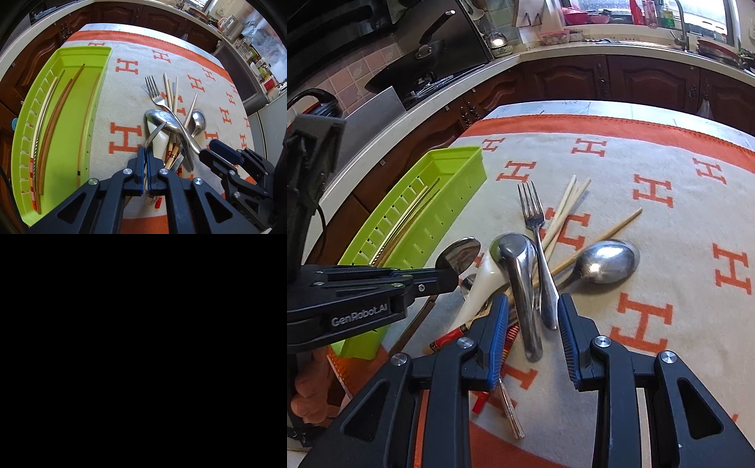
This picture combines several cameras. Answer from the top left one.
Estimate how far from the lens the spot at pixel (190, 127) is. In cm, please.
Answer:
approximately 18.9 cm
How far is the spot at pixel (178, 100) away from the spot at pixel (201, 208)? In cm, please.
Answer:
approximately 19.3 cm
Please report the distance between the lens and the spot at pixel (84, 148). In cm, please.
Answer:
approximately 9.2 cm
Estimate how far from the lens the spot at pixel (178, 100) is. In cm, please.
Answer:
approximately 20.7 cm
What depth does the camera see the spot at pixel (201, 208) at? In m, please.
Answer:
approximately 0.042 m
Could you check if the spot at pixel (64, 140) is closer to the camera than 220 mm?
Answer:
yes
